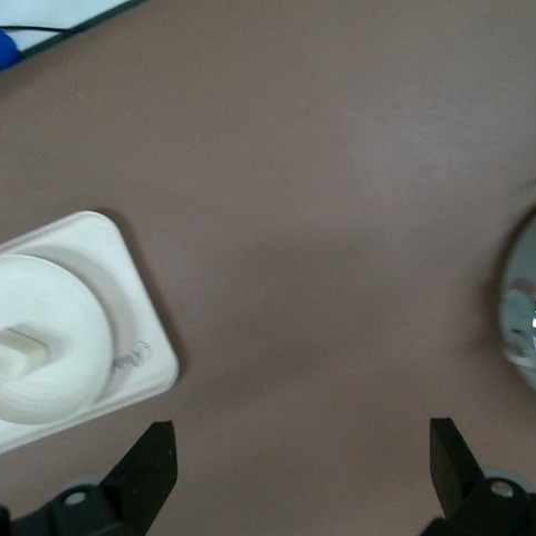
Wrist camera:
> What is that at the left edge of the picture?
It is a white object with a round disc and a raised knob, on a rounded square base.
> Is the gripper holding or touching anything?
No, nothing is between its fingers.
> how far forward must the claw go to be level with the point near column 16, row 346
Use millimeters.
292 mm
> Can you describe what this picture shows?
A robot gripper's two black fingers are open above a brownish surface, with a white round-topped item on a rounded square base at the left and part of a pale greenish-grey round object at the right edge.
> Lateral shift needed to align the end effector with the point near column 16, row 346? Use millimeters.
left: 324 mm
